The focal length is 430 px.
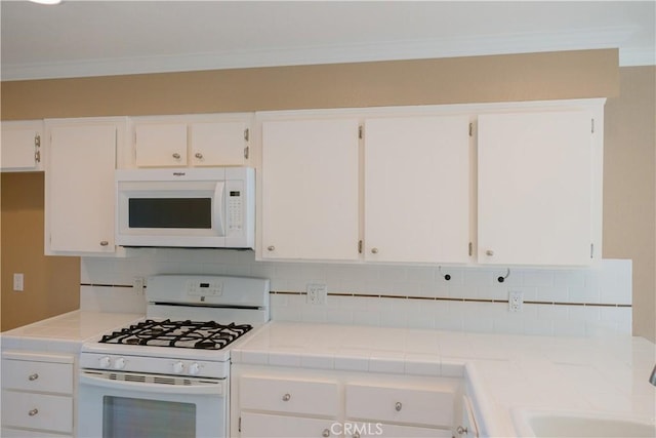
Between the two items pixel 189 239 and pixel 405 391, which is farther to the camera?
pixel 189 239

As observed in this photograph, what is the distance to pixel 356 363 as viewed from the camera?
6.07ft

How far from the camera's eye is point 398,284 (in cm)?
239

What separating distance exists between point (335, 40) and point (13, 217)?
2397 millimetres

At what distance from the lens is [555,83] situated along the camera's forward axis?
2.03 metres

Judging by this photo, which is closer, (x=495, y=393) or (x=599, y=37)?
(x=495, y=393)

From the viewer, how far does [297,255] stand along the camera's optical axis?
220 centimetres

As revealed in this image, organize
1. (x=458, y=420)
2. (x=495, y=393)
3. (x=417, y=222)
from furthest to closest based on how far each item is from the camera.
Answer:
(x=417, y=222)
(x=458, y=420)
(x=495, y=393)

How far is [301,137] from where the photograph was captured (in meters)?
2.19

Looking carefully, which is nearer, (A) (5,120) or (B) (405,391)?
(B) (405,391)

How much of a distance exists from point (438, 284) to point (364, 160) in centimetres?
81

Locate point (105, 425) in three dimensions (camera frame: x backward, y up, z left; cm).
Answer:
(-201, -97, 105)

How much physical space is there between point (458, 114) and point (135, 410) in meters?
2.07

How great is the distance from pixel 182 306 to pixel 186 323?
16 cm

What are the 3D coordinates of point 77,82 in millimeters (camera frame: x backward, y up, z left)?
(-2443, 779, 1431)

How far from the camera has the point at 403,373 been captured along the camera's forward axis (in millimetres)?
1820

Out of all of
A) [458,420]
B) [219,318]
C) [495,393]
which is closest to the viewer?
[495,393]

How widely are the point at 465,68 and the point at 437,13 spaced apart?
0.37 metres

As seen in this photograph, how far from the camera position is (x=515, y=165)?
6.57 feet

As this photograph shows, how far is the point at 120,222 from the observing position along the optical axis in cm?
229

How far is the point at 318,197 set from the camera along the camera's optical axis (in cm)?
217

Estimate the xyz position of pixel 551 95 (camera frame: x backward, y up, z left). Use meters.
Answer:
(-2.03, 0.58, -1.06)

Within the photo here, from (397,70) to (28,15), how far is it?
168cm
